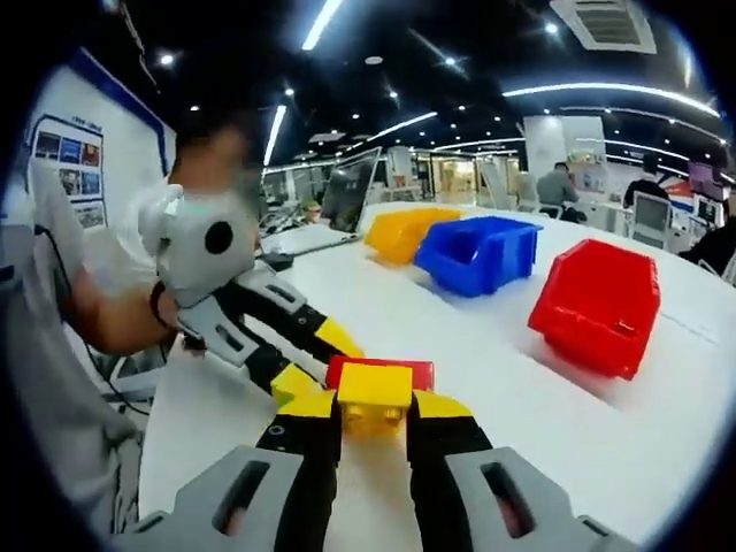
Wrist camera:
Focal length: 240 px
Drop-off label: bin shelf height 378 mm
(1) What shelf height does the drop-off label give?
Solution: The label gives a shelf height of 378 mm.
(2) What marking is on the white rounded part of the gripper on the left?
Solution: A dark round spot
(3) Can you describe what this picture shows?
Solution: A gripper with yellow tips holds a yellow and a red block over a white table with plastic bins on it, while another similar gripper reaches in from the left in an office-like room.
(4) Along the viewing direction, how far away is pixel (403, 84)? A rough figure will do. Reply in plain English.
Solution: 114 in from the camera.
(5) Kindly provide the distance between the white table @ (482, 345) and the joined blocks @ (377, 385). A rough figure will do. Reply in plain English.
Solution: About 6 in.
(6) From where the camera stands, is the joined blocks @ (377, 385) or the white table @ (482, 345) closer? Reply in plain English.
Solution: The joined blocks.
